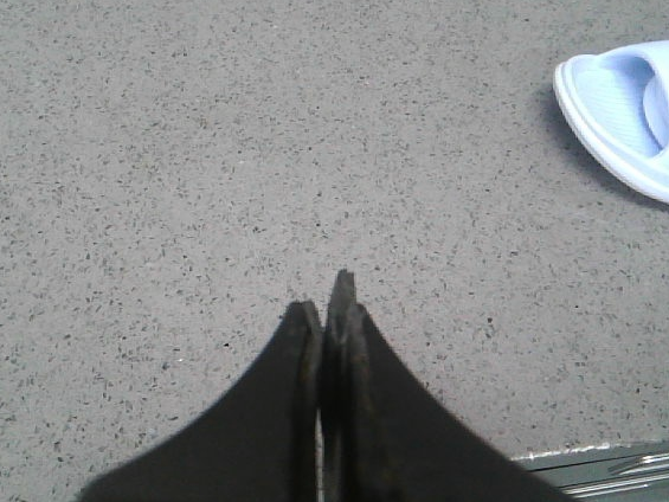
Which sits closer to the camera, the point at (471, 308) or the point at (191, 104), in this frame?
Answer: the point at (471, 308)
Could you check which is nearer to the camera, the point at (291, 103) or the point at (625, 368)?
Answer: the point at (625, 368)
Which of the point at (380, 19) and the point at (313, 409) is at the greater distance from the camera?
Answer: the point at (380, 19)
distance camera the point at (405, 347)
(in mm) Roughly is fine.
Answer: 282 millimetres
How far do you reckon the point at (405, 347) is from the point at (625, 368), in mm? Roughly is fine.
Answer: 103 millimetres
What's the length of the vector from the point at (191, 104) to the point at (380, 19), in mm? Roughly is fine.
Answer: 145 millimetres
